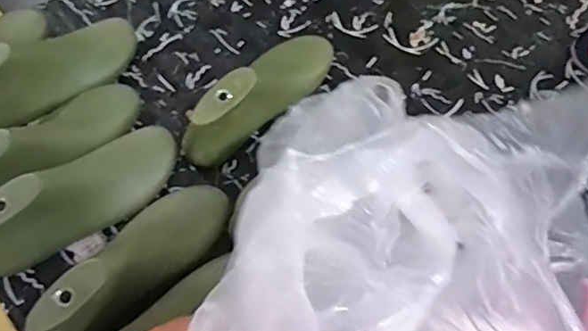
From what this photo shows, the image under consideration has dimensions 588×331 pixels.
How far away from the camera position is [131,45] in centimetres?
68.7

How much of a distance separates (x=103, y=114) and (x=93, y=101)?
0.089 ft

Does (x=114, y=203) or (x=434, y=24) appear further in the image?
(x=434, y=24)

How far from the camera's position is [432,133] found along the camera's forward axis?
0.354 meters

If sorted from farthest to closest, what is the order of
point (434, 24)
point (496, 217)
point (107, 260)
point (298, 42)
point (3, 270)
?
1. point (434, 24)
2. point (298, 42)
3. point (3, 270)
4. point (107, 260)
5. point (496, 217)

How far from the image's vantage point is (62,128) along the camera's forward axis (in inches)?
22.92

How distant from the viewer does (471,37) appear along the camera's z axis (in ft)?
2.564

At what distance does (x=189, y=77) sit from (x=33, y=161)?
0.221 m

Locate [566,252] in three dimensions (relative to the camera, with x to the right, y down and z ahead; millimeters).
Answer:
(215, 69, 466)

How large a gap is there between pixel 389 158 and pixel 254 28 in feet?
1.463

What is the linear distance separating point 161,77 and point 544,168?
0.496 metres

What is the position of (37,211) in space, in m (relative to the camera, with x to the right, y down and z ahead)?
(-0.240, 0.042, 0.530)

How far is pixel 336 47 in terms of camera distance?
2.461ft

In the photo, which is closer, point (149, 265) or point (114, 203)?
point (149, 265)

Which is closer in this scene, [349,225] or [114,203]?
[349,225]

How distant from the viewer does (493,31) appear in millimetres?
790

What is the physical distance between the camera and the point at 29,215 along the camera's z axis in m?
0.528

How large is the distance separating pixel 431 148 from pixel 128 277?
300mm

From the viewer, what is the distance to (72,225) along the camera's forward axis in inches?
22.10

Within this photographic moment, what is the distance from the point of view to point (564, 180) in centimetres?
31.3

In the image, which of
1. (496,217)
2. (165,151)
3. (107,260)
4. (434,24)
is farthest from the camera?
(434,24)

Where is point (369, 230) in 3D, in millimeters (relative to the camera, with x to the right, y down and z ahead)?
(47, 41, 364)

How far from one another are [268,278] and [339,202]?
0.091 m
